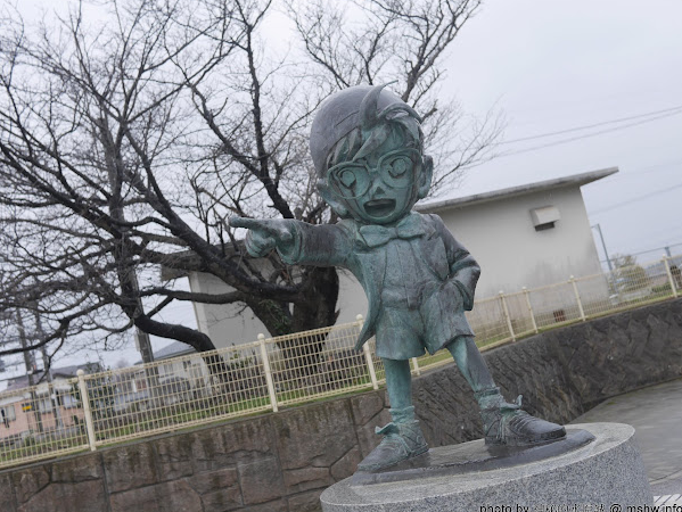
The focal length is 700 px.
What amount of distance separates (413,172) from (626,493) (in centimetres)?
203

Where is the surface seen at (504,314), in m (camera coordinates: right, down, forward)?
(3.20, 1.15, 13.64)

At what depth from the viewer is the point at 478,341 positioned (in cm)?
1251

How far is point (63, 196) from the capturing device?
10.2 meters

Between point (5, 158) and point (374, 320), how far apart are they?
8.20m

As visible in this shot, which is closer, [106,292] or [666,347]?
[106,292]

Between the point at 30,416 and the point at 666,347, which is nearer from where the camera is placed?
the point at 30,416

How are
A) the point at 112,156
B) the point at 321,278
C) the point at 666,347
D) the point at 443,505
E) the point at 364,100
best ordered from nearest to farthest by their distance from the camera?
the point at 443,505 → the point at 364,100 → the point at 112,156 → the point at 321,278 → the point at 666,347

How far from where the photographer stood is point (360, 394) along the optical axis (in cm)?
894

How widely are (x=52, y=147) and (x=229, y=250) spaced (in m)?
4.84

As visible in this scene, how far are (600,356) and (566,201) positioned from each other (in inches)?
229

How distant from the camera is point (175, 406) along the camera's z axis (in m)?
8.89

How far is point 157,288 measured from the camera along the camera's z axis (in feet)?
39.8

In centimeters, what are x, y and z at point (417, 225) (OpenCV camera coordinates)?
(45, -18, 413)

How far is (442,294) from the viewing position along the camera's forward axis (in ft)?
13.2

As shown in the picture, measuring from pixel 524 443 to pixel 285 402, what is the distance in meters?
5.81

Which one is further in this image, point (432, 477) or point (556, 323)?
point (556, 323)

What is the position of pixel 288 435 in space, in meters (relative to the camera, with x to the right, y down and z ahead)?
(-0.66, 2.25, 8.73)

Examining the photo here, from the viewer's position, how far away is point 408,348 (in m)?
4.06

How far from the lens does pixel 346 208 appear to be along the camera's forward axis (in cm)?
415

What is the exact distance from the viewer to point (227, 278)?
1197cm

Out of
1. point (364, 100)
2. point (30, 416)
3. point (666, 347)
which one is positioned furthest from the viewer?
point (666, 347)

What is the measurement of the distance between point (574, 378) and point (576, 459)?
487 inches
